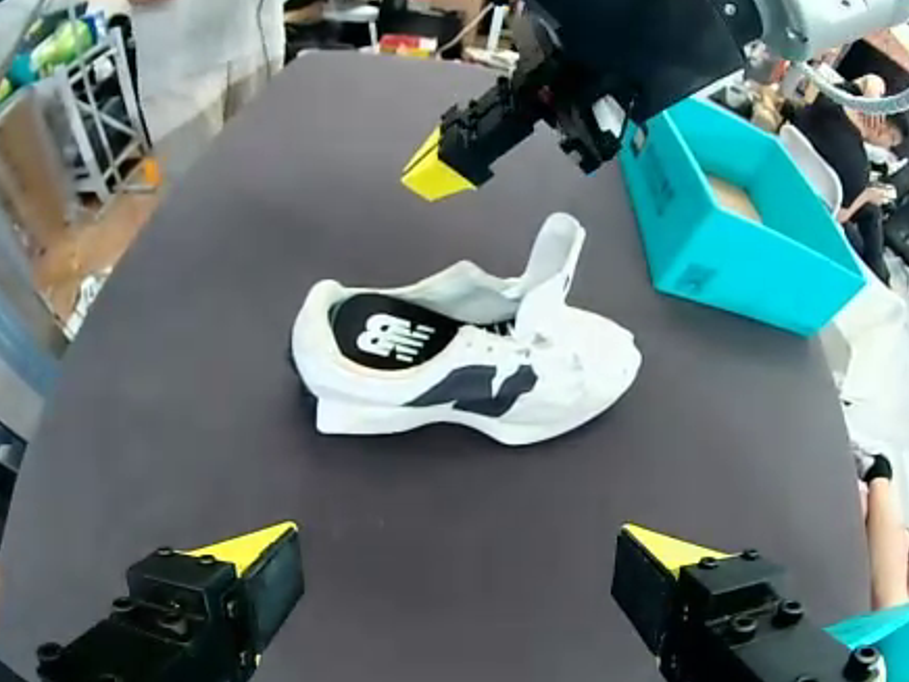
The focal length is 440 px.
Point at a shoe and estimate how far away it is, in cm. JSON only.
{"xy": [474, 349], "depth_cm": 28.1}
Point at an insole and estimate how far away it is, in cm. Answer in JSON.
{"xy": [384, 334], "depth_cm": 30.8}
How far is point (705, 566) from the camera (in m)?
0.071
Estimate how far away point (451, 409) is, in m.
0.332
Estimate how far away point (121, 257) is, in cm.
39.8
